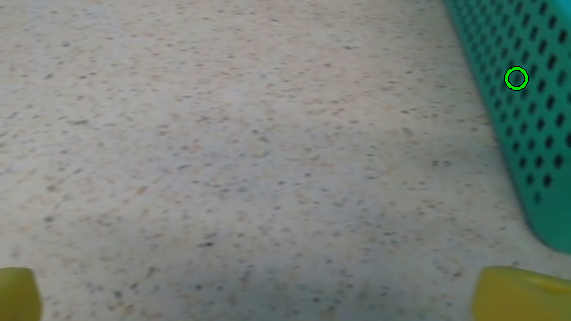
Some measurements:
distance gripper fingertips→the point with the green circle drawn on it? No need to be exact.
Around 19 cm, I'd say.

